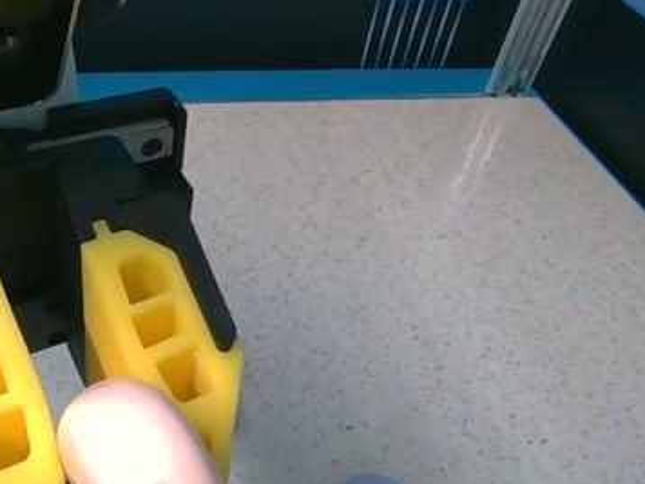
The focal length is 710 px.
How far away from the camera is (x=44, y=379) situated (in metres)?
0.45

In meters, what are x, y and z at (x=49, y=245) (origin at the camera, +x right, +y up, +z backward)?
(-0.069, -0.001, -0.176)

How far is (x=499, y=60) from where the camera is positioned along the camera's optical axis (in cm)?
93.0

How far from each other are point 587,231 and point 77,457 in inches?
26.09

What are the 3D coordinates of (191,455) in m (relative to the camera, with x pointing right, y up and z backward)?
(-0.022, -0.035, -0.114)

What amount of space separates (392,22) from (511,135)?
0.19 metres

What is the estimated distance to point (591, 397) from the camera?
548 mm

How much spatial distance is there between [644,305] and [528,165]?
0.20m

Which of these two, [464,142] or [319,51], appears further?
[319,51]

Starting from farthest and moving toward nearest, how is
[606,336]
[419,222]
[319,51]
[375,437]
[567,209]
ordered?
[319,51] → [567,209] → [419,222] → [606,336] → [375,437]

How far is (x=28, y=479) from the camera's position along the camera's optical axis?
0.12 metres

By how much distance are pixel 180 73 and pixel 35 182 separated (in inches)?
25.51

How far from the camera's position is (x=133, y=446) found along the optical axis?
0.11m

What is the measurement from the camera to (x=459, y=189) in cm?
71.3

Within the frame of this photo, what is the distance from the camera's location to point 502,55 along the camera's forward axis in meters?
0.92

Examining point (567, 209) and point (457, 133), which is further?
point (457, 133)

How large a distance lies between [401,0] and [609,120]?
0.27 m

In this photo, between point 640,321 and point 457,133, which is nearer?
point 640,321

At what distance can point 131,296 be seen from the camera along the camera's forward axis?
0.16 metres

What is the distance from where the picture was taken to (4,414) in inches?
5.06

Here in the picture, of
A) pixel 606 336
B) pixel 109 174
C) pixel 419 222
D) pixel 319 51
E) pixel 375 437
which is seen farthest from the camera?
pixel 319 51

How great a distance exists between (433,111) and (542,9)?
0.654 ft

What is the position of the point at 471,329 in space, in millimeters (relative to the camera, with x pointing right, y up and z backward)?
(119, -70, -575)
